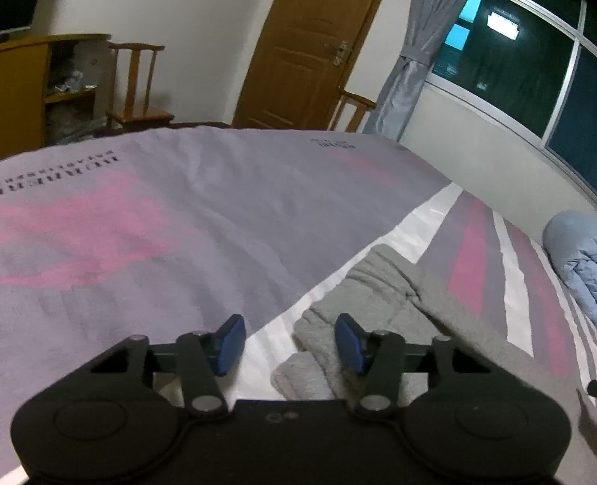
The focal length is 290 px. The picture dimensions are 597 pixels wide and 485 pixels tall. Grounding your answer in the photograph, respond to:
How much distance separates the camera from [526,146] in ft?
3.73

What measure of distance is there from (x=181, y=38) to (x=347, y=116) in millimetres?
1203

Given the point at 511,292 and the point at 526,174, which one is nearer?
the point at 511,292

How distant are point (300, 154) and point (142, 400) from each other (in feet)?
1.54

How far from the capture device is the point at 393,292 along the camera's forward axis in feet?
0.58

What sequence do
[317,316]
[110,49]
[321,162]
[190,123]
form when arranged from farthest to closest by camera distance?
[190,123] > [110,49] > [321,162] > [317,316]

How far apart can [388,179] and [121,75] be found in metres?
1.55

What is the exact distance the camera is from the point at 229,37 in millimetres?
1636

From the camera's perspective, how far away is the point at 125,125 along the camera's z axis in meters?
1.13

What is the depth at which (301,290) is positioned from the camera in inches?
8.16

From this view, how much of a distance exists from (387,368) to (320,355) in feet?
0.23

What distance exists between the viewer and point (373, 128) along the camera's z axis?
4.826 ft

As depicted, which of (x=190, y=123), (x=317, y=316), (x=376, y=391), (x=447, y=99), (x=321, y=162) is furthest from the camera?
(x=190, y=123)

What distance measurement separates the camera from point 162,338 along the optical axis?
5.31 inches

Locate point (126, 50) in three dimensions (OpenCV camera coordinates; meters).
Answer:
(-0.928, -1.068, 1.087)

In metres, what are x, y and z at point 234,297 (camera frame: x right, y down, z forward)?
(-0.041, 0.035, 0.180)

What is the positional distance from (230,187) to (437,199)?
515 millimetres

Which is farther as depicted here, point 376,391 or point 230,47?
point 230,47

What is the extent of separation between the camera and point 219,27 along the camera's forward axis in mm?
1518

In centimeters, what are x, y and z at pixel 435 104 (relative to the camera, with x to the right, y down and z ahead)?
(77.7, -78.7, 135.7)

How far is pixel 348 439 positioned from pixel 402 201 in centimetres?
48.5

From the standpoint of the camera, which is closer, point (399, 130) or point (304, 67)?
point (399, 130)

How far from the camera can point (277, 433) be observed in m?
0.05
